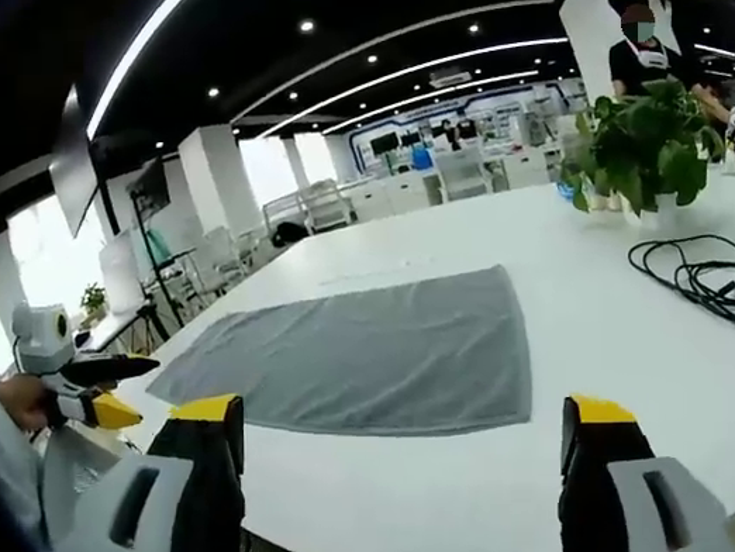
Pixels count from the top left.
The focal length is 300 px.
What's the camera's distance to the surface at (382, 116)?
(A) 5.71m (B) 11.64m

A

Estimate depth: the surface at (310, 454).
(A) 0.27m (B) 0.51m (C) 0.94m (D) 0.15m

A

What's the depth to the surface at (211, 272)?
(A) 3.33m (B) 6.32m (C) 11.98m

A

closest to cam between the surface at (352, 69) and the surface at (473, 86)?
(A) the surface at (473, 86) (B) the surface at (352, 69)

B

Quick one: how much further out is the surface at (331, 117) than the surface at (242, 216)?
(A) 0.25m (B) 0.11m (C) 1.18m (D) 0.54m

C

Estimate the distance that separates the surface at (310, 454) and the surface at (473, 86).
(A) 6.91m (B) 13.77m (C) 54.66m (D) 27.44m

A

